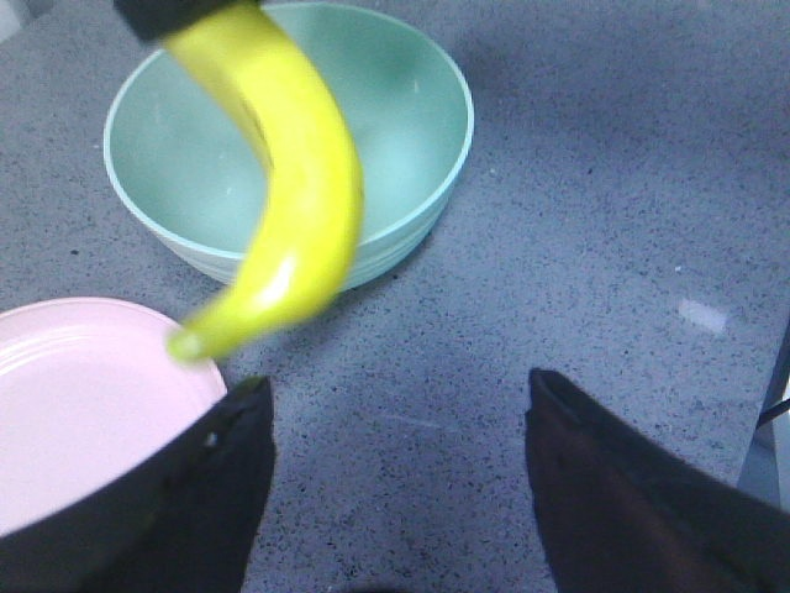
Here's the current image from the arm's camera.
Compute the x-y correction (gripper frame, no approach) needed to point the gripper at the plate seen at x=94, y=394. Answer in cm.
Move 16.1 centimeters left and 10.7 centimeters down.
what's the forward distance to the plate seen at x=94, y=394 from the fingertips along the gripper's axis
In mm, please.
Still 194 millimeters.
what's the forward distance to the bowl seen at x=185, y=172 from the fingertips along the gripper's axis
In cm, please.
Around 27.6 centimeters to go.
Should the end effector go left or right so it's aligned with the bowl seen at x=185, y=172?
Should be left.
